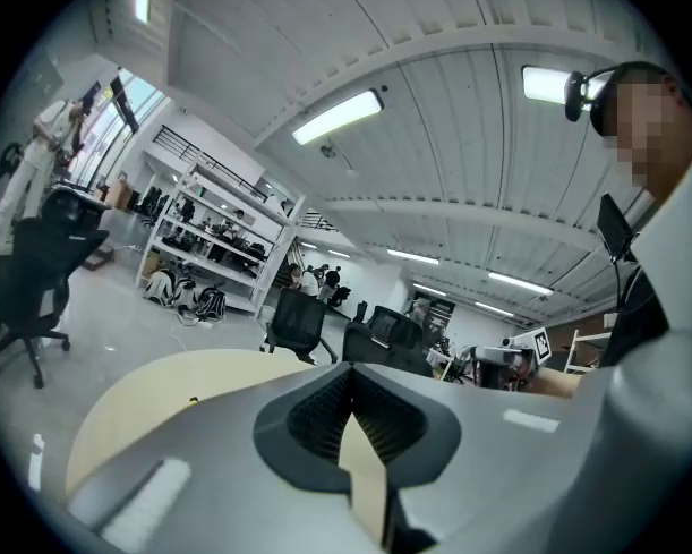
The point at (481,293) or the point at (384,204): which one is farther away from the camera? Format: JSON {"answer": "point at (481,293)"}
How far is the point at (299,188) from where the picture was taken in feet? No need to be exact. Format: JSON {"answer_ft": 11}
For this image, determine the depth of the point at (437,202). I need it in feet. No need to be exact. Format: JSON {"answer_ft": 7}
